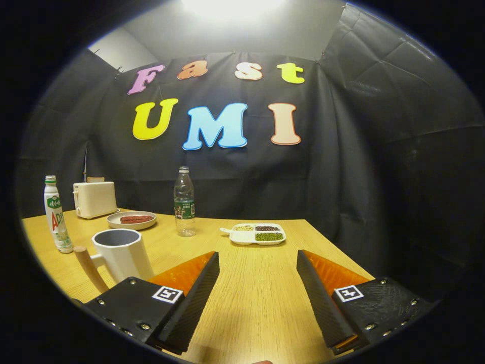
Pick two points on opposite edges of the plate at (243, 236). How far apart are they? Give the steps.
Physical size: about 15.1 cm
Edge pixels: (228, 234), (285, 234)
Size in pixels = 285 - 228 = 57 px
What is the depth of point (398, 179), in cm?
47.7
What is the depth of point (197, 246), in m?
0.364
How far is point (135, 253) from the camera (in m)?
0.153
